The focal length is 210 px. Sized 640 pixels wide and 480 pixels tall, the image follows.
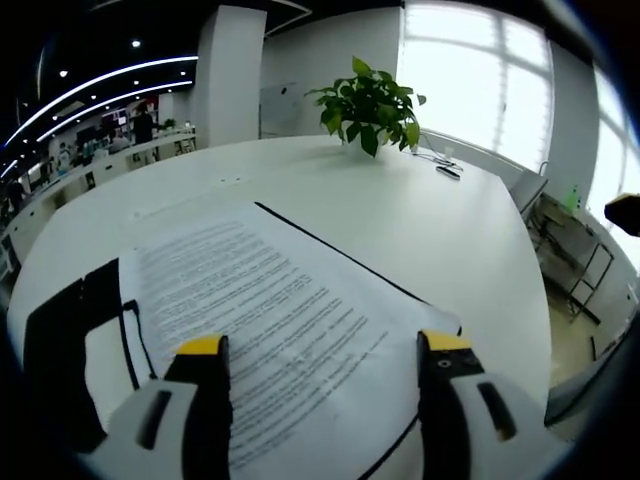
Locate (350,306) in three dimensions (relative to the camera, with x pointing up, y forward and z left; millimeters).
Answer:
(-50, 152, -21)

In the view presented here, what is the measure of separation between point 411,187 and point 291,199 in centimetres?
29.7

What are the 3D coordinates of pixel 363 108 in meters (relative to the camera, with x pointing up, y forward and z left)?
(0.413, 0.560, -0.128)

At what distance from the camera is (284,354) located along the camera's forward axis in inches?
4.56

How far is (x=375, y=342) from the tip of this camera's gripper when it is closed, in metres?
0.034

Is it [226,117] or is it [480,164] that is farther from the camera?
[226,117]

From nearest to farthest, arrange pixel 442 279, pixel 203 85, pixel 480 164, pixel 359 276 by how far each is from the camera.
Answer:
pixel 359 276, pixel 442 279, pixel 480 164, pixel 203 85

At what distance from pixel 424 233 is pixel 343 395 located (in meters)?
0.250

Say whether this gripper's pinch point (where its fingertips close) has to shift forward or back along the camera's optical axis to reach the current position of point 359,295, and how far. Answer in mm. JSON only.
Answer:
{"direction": "forward", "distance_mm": 46}

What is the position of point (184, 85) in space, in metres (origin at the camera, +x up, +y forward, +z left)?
(4.517, 3.863, 4.032)

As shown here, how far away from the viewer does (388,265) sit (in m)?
0.215

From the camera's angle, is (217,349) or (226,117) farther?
(226,117)

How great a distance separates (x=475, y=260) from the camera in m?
0.233

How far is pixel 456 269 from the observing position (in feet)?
0.707

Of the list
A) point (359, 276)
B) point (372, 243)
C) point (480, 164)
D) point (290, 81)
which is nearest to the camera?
point (359, 276)

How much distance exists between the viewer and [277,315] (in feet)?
0.463

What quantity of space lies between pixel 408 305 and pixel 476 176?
3.509 feet

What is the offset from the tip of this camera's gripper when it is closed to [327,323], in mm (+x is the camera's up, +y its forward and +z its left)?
(1, 22, 0)

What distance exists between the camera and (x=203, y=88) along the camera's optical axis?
179.0 cm

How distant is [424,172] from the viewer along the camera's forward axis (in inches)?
24.92

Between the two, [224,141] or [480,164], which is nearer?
[480,164]

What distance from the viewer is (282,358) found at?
114 millimetres

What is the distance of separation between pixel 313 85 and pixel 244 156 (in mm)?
2567

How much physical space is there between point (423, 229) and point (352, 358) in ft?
0.772

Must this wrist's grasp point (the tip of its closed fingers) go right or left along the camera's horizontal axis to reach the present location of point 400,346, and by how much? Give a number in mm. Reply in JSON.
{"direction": "right", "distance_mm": 49}

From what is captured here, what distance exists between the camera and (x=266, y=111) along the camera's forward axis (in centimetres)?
289.9

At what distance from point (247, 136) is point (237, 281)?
289.4 cm
